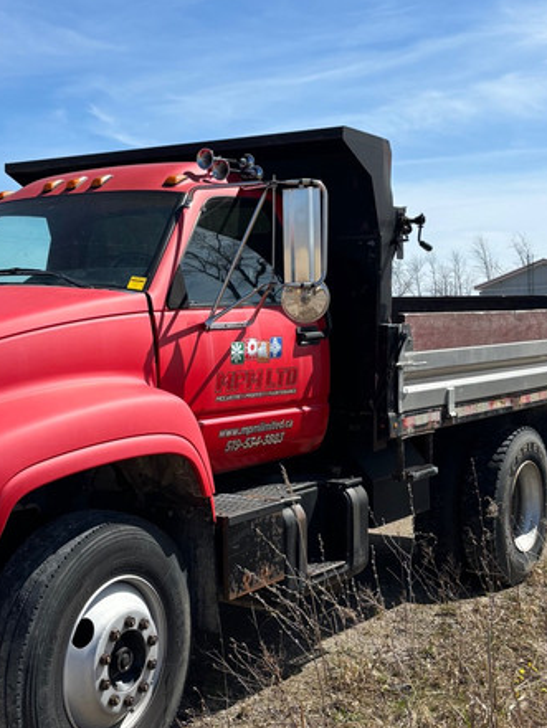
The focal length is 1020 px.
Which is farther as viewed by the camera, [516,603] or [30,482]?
[516,603]

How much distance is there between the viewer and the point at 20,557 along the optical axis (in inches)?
140

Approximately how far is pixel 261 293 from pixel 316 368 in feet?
2.27

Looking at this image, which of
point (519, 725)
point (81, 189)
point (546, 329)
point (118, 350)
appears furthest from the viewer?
point (546, 329)

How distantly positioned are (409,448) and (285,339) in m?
1.34

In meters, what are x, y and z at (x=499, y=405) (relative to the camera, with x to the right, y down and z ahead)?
(1.48, 0.27, 6.79)

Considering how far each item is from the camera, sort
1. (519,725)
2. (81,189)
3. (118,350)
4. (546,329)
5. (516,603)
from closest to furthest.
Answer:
(519,725) → (118,350) → (81,189) → (516,603) → (546,329)

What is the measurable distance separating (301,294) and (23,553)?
1876mm

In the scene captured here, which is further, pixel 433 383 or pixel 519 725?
pixel 433 383

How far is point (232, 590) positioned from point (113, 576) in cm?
77

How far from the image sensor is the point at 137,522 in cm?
398

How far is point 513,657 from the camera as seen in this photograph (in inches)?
184

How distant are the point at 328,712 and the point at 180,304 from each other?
186 centimetres

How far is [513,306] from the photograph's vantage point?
322 inches

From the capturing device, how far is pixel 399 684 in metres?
4.74

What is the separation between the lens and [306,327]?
17.9 ft

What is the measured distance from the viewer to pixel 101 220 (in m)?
4.90

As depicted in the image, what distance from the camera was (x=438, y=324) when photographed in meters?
6.00

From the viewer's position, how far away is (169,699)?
13.3ft

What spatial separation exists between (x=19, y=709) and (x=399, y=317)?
3.18 m

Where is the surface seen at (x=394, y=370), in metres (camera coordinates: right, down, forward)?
(0.65, 0.03, 5.56)

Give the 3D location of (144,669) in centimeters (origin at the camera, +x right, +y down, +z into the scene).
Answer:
(-50, 118, 394)

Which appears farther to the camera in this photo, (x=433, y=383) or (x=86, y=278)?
(x=433, y=383)
